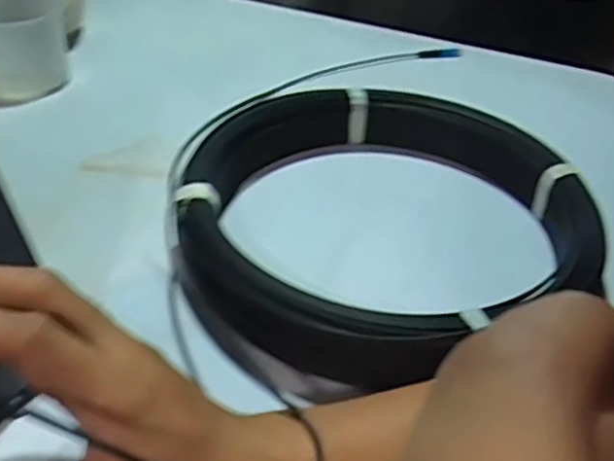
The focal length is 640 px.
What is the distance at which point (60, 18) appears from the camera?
59.5cm

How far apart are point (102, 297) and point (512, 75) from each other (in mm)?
526

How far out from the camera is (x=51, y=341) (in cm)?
24.2

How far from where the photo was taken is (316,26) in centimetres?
83.4

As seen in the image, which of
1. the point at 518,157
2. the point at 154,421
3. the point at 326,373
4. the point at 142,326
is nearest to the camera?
the point at 154,421

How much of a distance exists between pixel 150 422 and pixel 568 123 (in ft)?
2.086

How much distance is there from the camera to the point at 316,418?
0.301m

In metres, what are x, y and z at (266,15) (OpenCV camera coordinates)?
(-0.052, -0.275, 0.819)

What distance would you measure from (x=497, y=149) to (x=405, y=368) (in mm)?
247

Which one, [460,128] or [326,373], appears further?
[460,128]

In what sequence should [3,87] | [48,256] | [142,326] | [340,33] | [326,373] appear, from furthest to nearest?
[340,33] > [3,87] > [48,256] > [142,326] > [326,373]

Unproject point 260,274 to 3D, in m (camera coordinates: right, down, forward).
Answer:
(-0.027, 0.026, 0.378)

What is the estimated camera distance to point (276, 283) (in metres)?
0.374

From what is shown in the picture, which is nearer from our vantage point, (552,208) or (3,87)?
(552,208)

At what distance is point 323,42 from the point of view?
85.8 cm

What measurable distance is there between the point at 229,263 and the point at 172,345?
6.4 centimetres

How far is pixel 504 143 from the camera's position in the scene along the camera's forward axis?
0.525 metres

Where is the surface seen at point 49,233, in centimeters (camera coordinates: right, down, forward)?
(-18.7, 0.2, 46.8)

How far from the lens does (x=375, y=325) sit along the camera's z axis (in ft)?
1.162

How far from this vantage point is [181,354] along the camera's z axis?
392mm

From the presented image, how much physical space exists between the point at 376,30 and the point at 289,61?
0.131m

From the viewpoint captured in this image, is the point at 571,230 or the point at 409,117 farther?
the point at 409,117

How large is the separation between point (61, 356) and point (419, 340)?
0.187 meters
